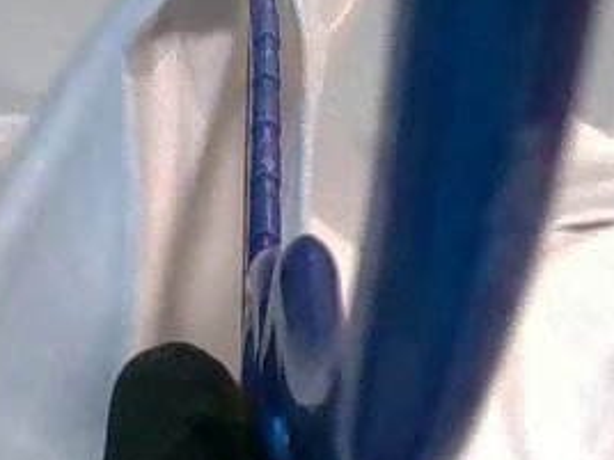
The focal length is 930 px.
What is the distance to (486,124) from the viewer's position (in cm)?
7.0

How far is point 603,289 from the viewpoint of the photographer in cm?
35.0

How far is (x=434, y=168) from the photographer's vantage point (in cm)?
7.1

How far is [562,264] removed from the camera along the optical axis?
0.35 meters

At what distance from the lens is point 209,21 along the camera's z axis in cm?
15.9

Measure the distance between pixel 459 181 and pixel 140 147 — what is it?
0.10 meters

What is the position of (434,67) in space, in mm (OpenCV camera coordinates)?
(9, -12, 70)

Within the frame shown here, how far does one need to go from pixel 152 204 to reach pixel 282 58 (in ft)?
0.11

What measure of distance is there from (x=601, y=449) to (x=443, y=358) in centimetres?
29.6

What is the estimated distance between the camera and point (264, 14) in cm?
14.8

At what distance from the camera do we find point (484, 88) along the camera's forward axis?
6.9 centimetres

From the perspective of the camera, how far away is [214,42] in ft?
0.53

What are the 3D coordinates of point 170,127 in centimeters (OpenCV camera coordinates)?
(-2.4, -1.8, 15.9)

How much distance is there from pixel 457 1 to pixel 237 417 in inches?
1.44

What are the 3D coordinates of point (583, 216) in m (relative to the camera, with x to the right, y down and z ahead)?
(0.106, -0.004, 0.374)

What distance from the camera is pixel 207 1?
157mm
